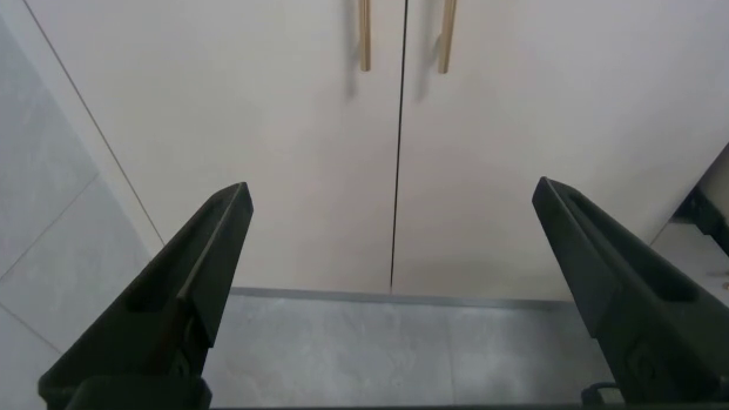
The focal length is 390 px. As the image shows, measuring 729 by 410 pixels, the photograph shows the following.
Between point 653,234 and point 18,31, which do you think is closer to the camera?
point 18,31

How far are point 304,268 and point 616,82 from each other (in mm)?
520

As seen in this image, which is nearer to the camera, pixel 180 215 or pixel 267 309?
pixel 180 215

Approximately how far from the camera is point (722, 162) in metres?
0.488

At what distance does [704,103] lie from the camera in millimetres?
431

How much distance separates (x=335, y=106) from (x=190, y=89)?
169 mm

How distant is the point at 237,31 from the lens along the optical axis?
399mm

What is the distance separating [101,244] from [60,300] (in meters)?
0.090

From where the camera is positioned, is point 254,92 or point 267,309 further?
point 267,309

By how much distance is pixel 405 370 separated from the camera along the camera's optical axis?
729 millimetres

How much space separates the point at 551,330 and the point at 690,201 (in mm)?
367

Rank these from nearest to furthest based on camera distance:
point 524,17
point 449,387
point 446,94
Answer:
point 524,17, point 446,94, point 449,387

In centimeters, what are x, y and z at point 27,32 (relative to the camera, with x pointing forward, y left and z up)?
(41.0, 36.2, 18.5)

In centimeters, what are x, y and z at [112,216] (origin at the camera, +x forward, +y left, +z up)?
(56.7, 37.7, -1.8)

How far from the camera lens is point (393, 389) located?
0.707 m

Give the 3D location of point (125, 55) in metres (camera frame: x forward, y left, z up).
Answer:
(0.421, 0.264, 0.164)

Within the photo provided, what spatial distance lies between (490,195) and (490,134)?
102mm

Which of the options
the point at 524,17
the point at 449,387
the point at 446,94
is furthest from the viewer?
the point at 449,387

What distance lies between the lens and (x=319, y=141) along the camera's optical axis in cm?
49.0

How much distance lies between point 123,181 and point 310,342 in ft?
1.473

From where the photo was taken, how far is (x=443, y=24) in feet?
1.235

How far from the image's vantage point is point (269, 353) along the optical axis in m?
0.754

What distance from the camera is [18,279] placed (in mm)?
435
